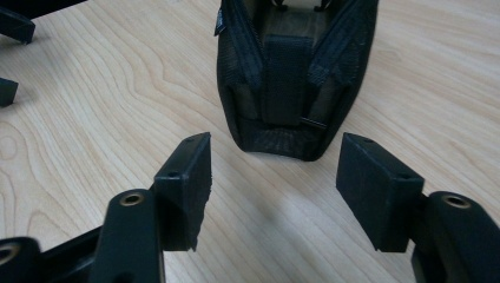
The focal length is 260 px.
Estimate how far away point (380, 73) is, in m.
0.210
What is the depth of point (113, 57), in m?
0.240
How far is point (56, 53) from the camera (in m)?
0.249
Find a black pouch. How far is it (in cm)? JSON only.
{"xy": [294, 50], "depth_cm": 10.3}
